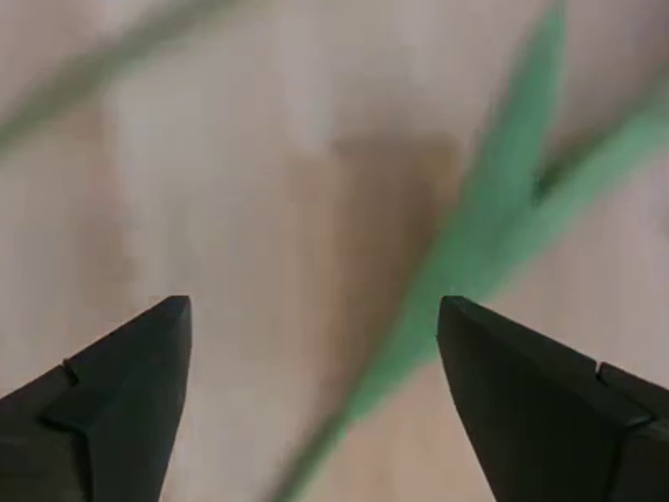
Is the surface at column 612, row 89 more distant from the camera than 33 cm? -> Nope.
In this picture, how far from the camera is the surface at column 407, row 80? I need it in centimeters. Digits only. -> 14.6
From the camera, how far is the surface at column 142, row 116? I need it in centimeters. Digits only. -> 13.9
how far between the surface at column 142, row 116 and the surface at column 195, row 197
I need it in centimeters. Digits only. -> 2.6
